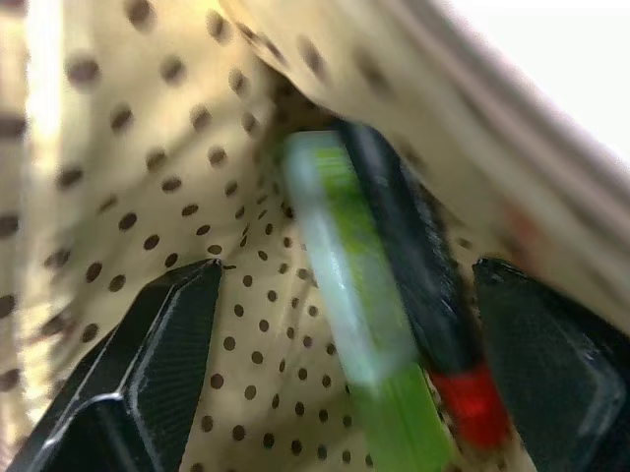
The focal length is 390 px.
estimated depth of the markers located at x=368, y=324 (inches): 5
camera-nearest of the point at x=172, y=88 and the point at x=326, y=133: point at x=172, y=88
the point at x=220, y=52 camera depth (inches): 3
